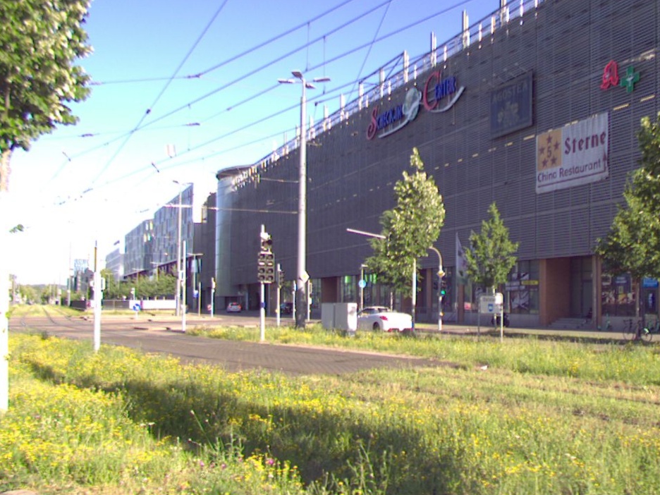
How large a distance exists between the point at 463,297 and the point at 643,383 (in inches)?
1747

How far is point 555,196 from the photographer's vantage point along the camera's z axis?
4610 cm

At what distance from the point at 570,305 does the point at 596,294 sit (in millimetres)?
5356

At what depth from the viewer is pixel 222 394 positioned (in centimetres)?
1153

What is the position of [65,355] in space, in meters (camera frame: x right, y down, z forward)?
(-6.22, 2.53, 17.35)

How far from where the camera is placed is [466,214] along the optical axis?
56.0 m

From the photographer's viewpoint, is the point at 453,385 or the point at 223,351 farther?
the point at 223,351

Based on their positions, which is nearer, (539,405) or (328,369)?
(539,405)

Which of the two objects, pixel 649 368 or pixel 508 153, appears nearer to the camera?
pixel 649 368

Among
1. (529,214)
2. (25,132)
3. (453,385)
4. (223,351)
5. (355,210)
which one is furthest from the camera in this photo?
(355,210)

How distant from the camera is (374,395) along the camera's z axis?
12049 mm

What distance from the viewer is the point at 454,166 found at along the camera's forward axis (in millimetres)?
58080

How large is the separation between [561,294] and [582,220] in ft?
20.4

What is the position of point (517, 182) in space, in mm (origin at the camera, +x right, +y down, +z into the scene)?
(13845, -4660, 50716)

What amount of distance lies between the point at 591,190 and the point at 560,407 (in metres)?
35.3

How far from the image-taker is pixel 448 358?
18.4 meters

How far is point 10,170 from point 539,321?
143 ft

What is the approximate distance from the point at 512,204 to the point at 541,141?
538cm

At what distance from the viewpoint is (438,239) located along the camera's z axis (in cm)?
2603

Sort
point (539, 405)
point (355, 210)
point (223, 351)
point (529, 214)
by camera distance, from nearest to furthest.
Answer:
point (539, 405)
point (223, 351)
point (529, 214)
point (355, 210)

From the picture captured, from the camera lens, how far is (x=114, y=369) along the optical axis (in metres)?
14.0

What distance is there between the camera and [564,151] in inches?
1780

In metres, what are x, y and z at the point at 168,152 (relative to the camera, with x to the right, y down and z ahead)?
(-4.47, -2.58, 20.52)
